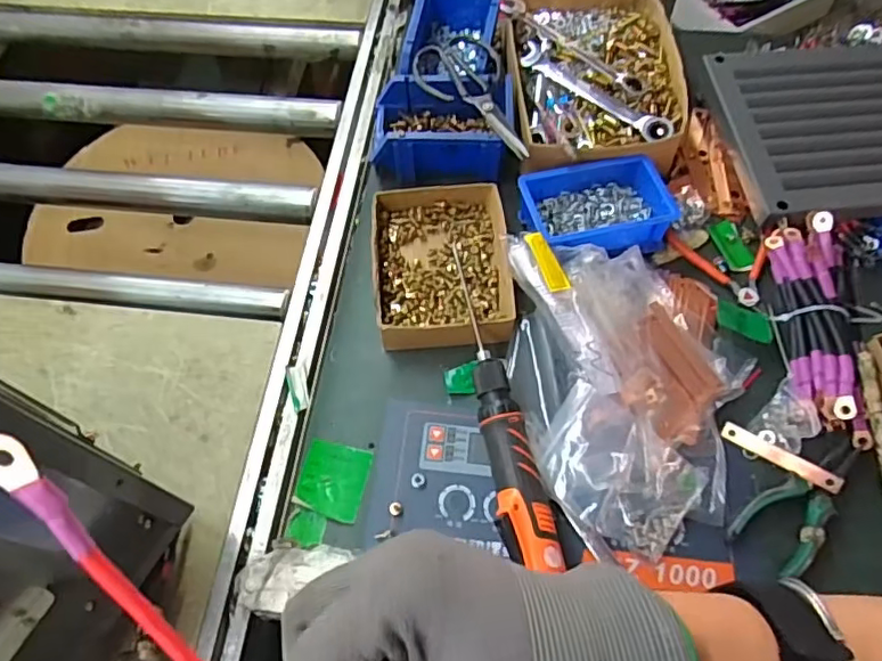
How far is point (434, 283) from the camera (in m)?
0.663
